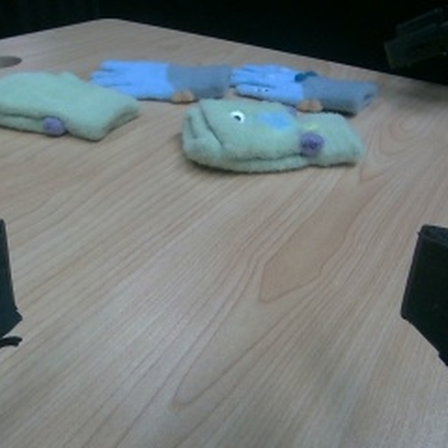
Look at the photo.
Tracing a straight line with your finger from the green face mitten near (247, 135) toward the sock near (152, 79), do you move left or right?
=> left
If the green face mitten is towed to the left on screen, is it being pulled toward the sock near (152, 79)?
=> yes
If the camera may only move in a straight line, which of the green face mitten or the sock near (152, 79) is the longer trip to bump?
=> the sock
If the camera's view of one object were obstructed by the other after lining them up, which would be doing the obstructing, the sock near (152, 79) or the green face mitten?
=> the green face mitten
